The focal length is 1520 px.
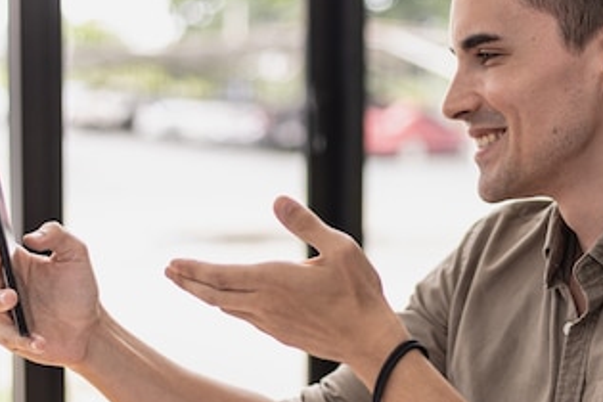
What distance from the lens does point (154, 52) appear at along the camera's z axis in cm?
289

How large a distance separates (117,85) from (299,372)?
2.22ft

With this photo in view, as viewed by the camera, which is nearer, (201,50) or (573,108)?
(573,108)

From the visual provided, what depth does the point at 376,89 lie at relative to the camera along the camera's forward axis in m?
3.02

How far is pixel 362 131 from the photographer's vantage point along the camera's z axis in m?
2.97

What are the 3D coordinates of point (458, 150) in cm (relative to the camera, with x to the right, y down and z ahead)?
(32, -10, 312)

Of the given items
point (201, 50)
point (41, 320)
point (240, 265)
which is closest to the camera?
point (240, 265)

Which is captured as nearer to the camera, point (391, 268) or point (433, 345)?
point (433, 345)

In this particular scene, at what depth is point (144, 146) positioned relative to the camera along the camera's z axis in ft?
9.37

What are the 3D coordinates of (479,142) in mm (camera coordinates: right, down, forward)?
(194, -64, 1649)

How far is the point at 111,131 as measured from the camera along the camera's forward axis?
2.83 meters

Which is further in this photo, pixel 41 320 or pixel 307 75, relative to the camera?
pixel 307 75

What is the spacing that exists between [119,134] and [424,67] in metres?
0.65

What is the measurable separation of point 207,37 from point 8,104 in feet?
1.36

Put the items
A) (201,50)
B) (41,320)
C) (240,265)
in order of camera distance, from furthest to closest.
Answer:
1. (201,50)
2. (41,320)
3. (240,265)

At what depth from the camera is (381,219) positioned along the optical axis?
3.07 m

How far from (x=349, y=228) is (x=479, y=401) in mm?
1291

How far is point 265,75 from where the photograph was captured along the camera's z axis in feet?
9.71

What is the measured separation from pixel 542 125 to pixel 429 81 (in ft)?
4.95

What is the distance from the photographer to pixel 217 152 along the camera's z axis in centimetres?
294

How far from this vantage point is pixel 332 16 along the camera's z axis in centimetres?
298

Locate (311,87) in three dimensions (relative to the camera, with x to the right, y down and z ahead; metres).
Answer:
(0.02, -0.22, 2.98)

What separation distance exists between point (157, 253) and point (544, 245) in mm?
1333
